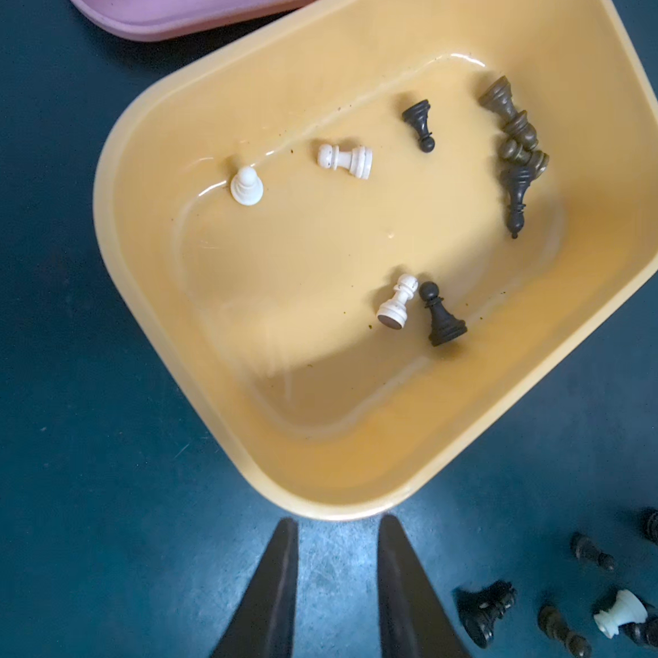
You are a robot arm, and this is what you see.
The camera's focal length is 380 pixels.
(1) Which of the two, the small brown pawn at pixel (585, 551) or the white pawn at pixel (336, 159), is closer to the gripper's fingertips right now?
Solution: white pawn
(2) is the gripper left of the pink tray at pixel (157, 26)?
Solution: No
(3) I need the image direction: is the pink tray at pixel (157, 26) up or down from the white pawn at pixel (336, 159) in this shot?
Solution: up
